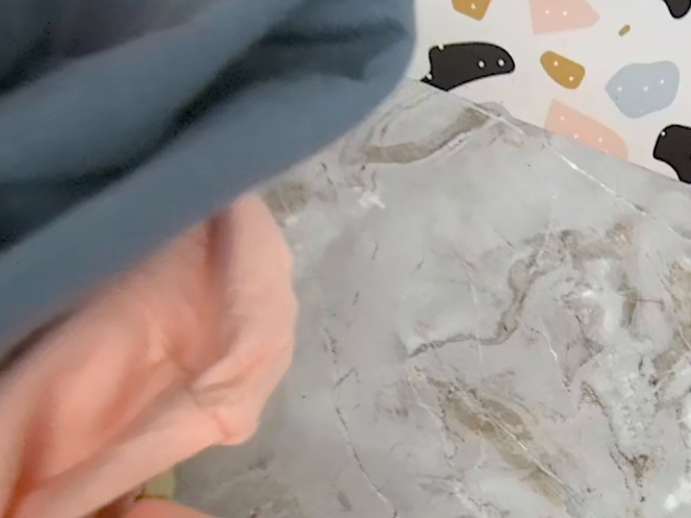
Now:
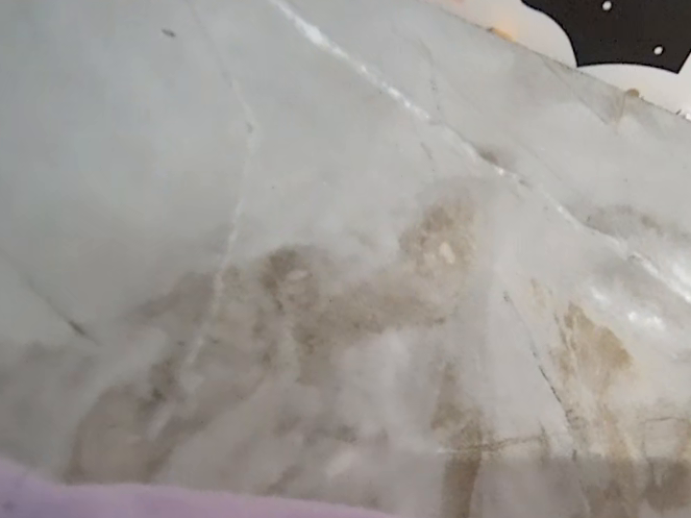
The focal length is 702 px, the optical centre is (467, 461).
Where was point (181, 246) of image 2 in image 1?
[535, 225]
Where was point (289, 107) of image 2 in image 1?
[566, 188]
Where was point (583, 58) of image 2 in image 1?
[683, 179]
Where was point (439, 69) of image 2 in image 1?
[619, 178]
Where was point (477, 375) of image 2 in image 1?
[635, 278]
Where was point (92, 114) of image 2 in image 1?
[508, 187]
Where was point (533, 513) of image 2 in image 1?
[657, 324]
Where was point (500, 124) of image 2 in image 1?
[644, 197]
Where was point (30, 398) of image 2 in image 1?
[498, 258]
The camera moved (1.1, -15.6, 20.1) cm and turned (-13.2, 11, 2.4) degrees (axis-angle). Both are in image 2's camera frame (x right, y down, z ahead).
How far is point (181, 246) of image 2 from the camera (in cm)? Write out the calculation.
Same point in image 1: (535, 225)
Lens distortion: small, but non-square pixels can throw off triangulation
Depth ~ 11.9 cm
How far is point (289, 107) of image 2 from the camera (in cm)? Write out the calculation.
Same point in image 1: (566, 188)
Lens distortion: small, but non-square pixels can throw off triangulation
Depth ~ 13.6 cm
